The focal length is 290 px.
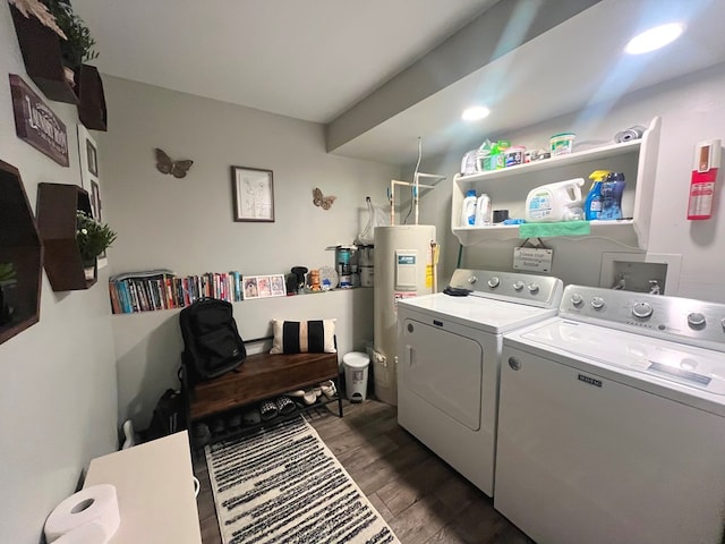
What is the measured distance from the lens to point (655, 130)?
1.42 m

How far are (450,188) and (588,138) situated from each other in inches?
42.2

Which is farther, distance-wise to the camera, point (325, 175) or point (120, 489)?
point (325, 175)

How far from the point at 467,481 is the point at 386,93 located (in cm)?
249

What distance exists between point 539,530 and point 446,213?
222 centimetres

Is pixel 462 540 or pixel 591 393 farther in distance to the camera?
pixel 462 540

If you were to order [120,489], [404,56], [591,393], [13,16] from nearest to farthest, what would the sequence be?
[13,16]
[120,489]
[591,393]
[404,56]

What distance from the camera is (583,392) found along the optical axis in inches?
44.1

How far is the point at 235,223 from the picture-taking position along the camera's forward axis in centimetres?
232

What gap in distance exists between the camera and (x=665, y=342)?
50.3 inches

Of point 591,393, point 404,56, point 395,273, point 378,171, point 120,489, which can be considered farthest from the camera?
point 378,171

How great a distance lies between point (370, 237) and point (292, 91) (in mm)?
1459

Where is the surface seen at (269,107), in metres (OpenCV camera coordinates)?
(-0.75, -1.31, 2.29)

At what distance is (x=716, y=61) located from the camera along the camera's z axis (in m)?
1.30

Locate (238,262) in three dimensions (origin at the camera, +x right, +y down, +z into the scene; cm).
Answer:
(-102, -8, 236)

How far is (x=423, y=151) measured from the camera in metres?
2.70

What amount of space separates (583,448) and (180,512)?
143 cm

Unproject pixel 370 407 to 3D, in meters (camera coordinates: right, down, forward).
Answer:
(0.07, 1.17, 2.48)

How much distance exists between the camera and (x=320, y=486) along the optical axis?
5.48ft

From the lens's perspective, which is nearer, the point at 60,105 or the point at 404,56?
the point at 60,105

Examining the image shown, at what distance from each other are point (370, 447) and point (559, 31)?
2.43 metres

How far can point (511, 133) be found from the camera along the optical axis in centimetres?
216

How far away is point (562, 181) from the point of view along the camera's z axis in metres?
1.79
